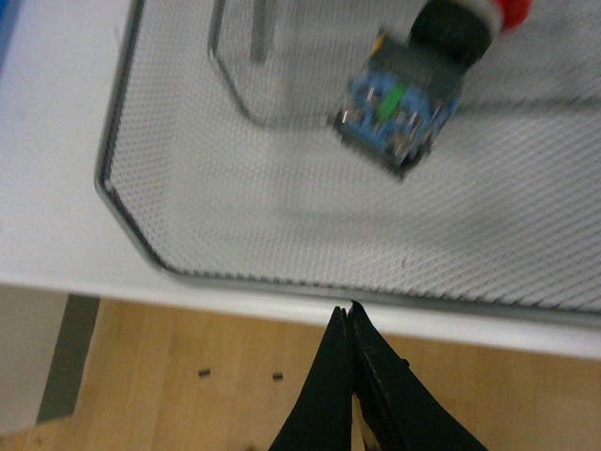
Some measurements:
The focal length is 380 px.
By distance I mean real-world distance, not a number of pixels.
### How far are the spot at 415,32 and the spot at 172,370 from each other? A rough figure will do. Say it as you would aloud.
Forty-one inches

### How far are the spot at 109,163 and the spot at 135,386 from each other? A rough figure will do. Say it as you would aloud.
Forty-one inches

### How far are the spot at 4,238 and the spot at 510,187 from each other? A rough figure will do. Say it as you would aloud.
Seventeen inches

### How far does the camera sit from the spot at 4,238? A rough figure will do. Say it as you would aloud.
Fourteen inches

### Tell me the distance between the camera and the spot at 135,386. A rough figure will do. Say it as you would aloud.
Forty-one inches

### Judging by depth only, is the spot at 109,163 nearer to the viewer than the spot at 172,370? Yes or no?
Yes

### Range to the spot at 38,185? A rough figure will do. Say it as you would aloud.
Fourteen inches

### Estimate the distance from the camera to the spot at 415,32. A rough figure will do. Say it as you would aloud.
Six inches

